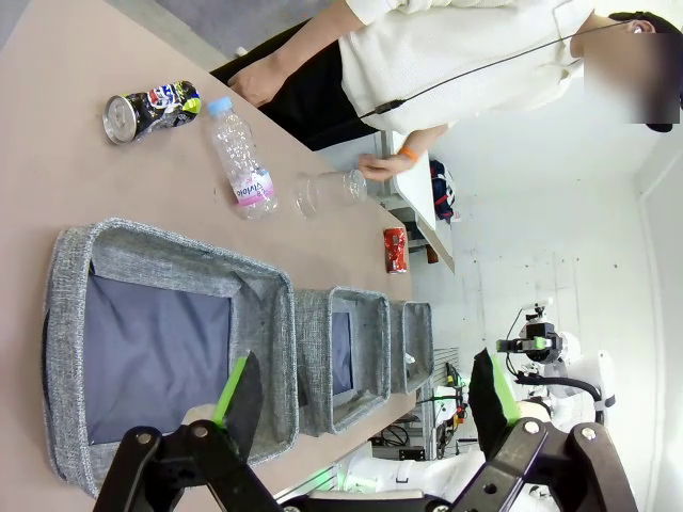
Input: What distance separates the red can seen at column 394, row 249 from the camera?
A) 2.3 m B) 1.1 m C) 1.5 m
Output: B) 1.1 m
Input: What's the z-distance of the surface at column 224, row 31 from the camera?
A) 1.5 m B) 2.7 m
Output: A) 1.5 m
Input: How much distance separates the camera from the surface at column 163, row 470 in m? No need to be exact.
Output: 0.1 m
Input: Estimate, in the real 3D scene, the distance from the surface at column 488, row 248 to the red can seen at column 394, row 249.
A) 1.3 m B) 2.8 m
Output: B) 2.8 m
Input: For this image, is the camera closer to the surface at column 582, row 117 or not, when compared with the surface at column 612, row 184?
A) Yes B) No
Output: A) Yes
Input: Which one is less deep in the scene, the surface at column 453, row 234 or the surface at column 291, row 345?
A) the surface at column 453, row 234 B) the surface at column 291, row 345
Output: B) the surface at column 291, row 345
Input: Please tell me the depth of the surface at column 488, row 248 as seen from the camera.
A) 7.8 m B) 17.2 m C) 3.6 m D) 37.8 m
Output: C) 3.6 m
